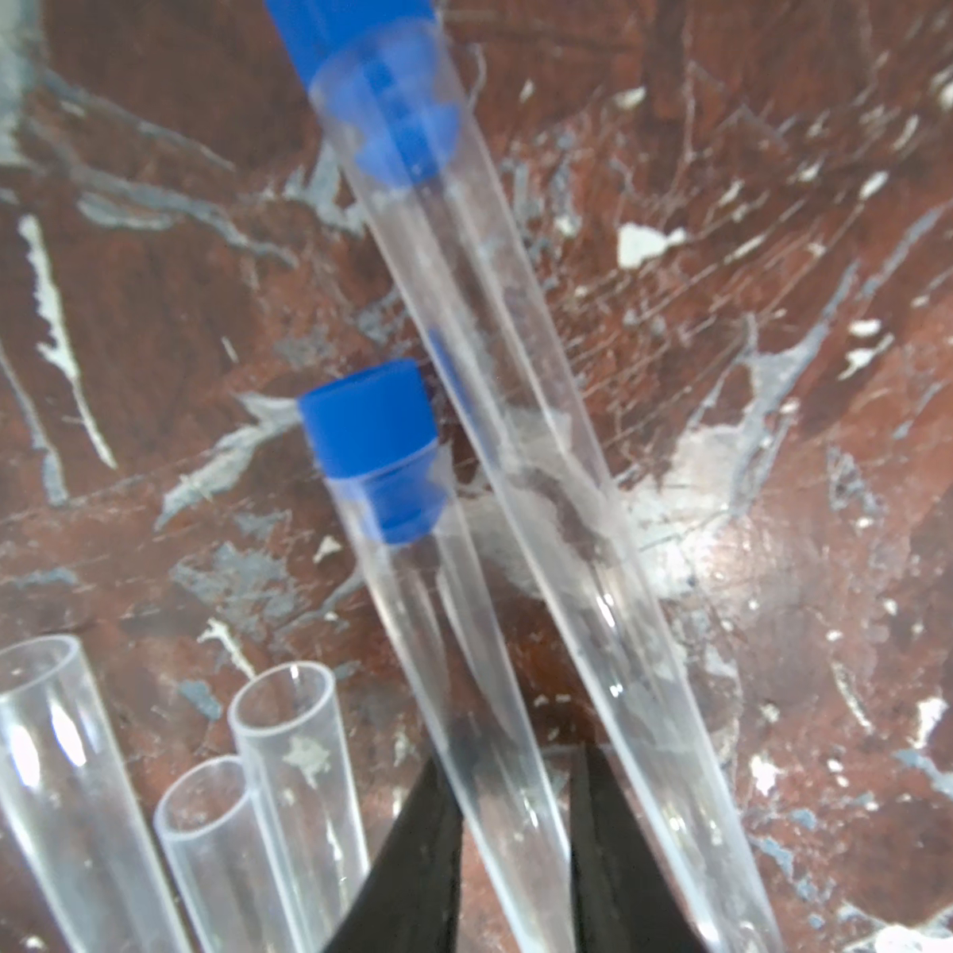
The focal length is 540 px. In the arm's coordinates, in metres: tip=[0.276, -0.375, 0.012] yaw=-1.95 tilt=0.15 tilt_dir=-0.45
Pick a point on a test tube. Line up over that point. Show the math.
Test tube: pixel (286, 716)
Where the gripper would land: (514, 776)
Gap right in the image ~ -0.038 m
Gap up in the image ~ 0.013 m
Image right, in the arm's axes = (cos(yaw), sin(yaw)) = (cos(-1.95), sin(-1.95)) = (-0.370, -0.929)
Image up, in the arm's axes = (-sin(yaw), cos(yaw)) = (0.929, -0.370)
Move = gap right * image right + gap up * image up = -0.038 * (-0.370, -0.929) + 0.013 * (0.929, -0.370) = (0.026, 0.030) m
New position = tip + move = (0.276, -0.375) + (0.026, 0.030) = (0.302, -0.345) m
Length of the move = sqrt(0.026**2 + 0.030**2) = 0.040 m
Already lined up (within 0.02 m)? 0.040 >= 0.02, so no
